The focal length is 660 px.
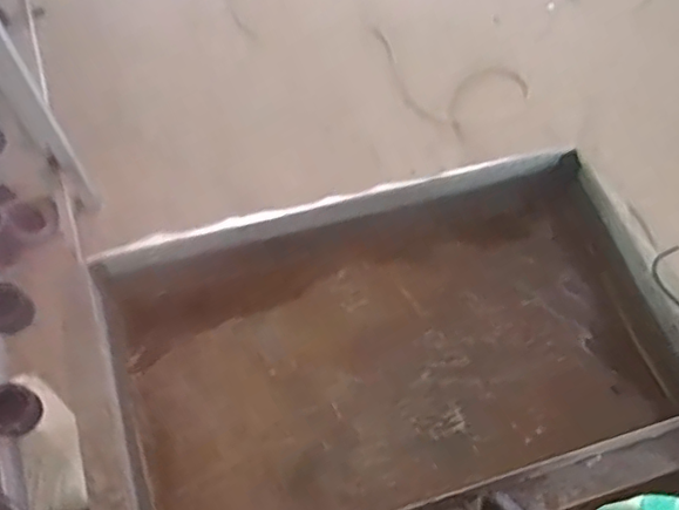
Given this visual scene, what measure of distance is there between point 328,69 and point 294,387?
1.504 m

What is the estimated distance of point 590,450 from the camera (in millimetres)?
714

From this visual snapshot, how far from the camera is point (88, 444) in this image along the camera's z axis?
2.438 ft

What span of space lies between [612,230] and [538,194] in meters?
0.142

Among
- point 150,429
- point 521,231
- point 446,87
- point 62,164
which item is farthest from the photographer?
point 446,87

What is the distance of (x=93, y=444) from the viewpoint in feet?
2.433

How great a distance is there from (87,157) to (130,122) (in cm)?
17.3

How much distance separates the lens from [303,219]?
36.78 inches

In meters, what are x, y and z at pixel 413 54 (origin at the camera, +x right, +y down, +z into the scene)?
(0.234, -0.594, 2.147)

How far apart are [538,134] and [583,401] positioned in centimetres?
135.8

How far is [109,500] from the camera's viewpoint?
0.697 metres

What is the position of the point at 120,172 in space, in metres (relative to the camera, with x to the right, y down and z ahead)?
(-0.620, -0.218, 2.004)

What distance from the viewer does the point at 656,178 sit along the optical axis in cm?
196.0

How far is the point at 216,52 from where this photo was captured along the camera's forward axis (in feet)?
7.246

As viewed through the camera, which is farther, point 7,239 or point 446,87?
point 446,87

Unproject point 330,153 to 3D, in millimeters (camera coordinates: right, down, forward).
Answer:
(-22, -296, 2106)

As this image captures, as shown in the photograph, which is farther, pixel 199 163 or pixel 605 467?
pixel 199 163

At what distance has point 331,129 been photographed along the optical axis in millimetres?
2129

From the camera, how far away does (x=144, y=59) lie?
2166 millimetres

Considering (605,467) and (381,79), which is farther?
(381,79)

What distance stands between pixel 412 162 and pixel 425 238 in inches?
39.16

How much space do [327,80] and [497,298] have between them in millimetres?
1355

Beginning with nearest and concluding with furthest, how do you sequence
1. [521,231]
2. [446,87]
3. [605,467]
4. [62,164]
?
[605,467] → [521,231] → [62,164] → [446,87]
